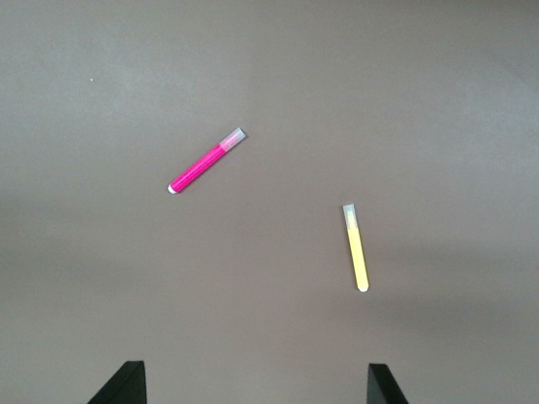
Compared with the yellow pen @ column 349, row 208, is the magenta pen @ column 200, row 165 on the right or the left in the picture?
left
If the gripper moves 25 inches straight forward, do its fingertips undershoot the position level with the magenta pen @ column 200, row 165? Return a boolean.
false
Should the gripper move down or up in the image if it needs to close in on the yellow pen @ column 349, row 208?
up
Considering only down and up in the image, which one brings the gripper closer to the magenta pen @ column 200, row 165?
up
